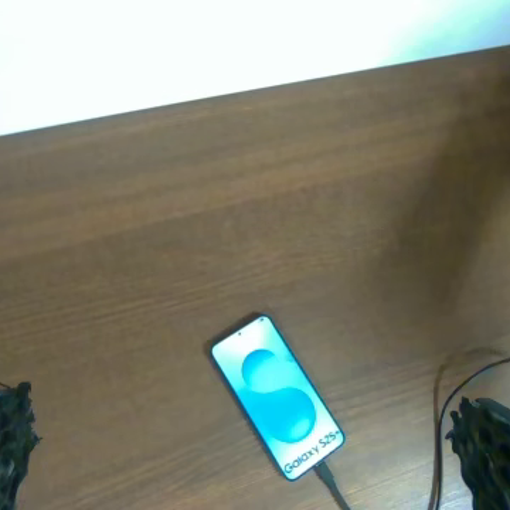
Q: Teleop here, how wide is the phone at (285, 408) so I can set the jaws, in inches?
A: 2.9 inches
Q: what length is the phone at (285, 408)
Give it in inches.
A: 6.2 inches
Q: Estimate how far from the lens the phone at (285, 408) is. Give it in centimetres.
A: 47.7 centimetres
